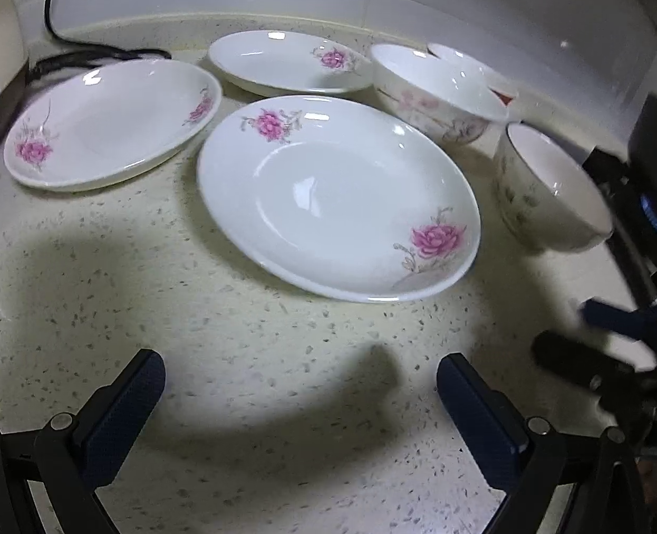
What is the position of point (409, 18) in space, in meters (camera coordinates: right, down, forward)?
(0.098, -0.276, 0.278)

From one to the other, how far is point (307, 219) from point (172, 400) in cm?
10.3

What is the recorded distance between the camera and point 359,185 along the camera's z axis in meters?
0.185

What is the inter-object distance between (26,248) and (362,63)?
290 millimetres

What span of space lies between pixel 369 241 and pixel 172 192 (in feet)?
0.340

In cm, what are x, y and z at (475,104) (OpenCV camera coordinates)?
(11.9, -12.6, 21.4)

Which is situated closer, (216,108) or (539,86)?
(216,108)

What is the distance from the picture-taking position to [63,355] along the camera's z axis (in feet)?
0.302

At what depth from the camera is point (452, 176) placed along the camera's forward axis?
177mm

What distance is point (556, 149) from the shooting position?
0.213m

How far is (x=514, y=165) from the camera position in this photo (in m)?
0.167

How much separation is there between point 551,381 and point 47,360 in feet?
0.819

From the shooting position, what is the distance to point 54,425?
2.04 inches

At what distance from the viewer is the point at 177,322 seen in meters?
0.115

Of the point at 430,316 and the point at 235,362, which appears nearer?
the point at 235,362

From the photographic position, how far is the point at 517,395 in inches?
5.41

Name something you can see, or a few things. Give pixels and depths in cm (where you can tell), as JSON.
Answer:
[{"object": "black cable", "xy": [49, 2]}, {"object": "red-banded bowl", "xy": [470, 65], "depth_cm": 26.8}, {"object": "smaller floral plate", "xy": [288, 62], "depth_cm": 26.6}, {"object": "large floral plate", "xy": [338, 199], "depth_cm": 17.4}, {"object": "floral bowl", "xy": [438, 99], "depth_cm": 16.4}]

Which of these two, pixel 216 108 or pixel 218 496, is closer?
pixel 218 496
